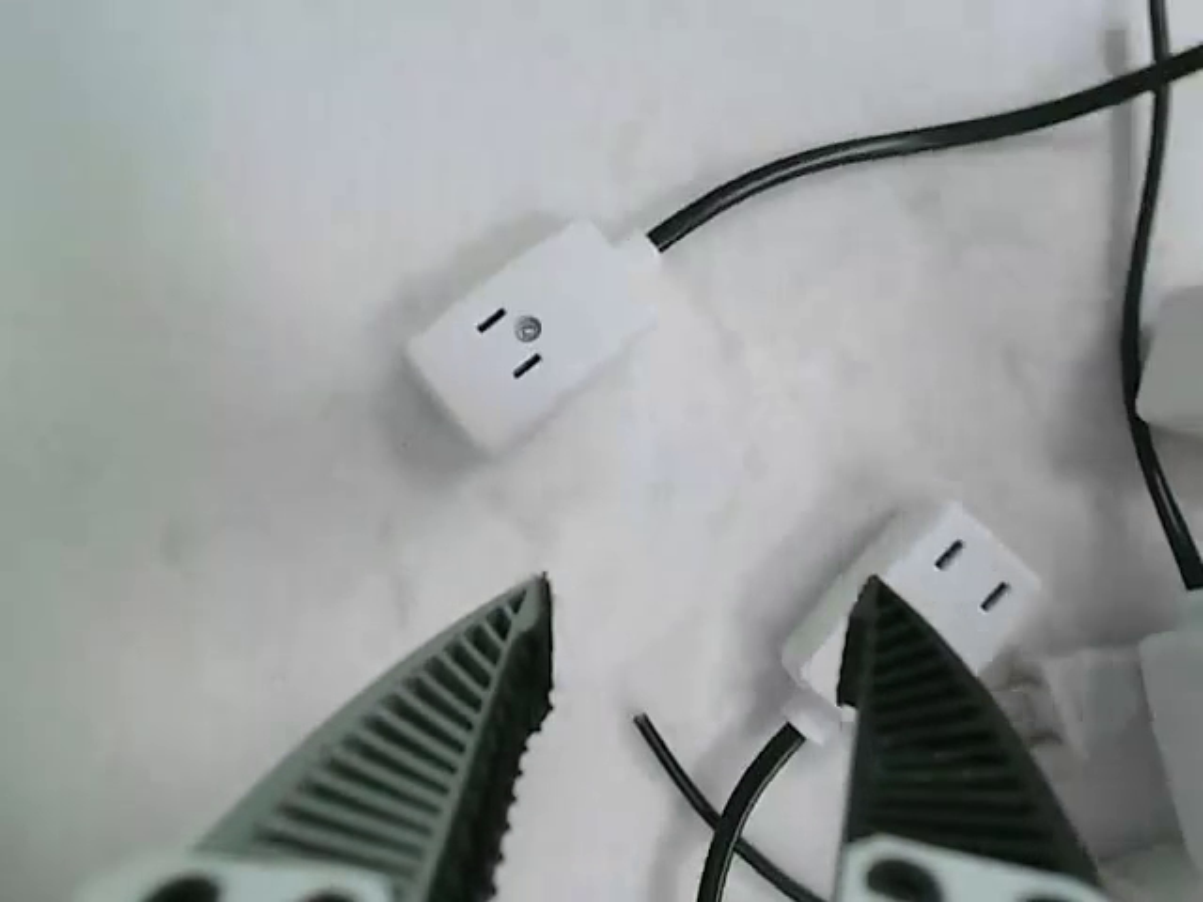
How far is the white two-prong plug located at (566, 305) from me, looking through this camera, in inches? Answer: ~7.6 in.
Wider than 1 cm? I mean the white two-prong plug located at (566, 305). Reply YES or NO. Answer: YES.
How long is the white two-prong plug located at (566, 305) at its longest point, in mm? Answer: ~62 mm.
